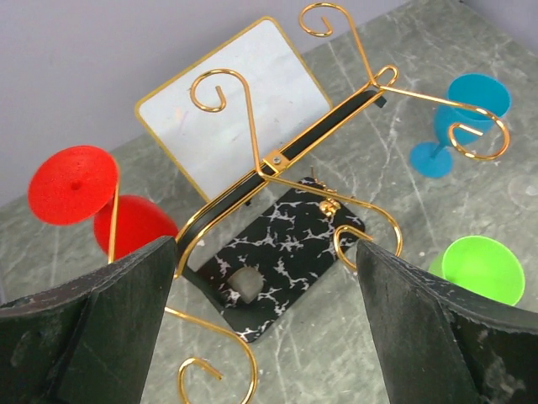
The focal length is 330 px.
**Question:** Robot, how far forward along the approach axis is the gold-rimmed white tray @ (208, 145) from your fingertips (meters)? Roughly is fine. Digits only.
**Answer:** 0.34

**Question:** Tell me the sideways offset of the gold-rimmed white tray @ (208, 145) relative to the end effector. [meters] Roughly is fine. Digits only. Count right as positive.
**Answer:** -0.10

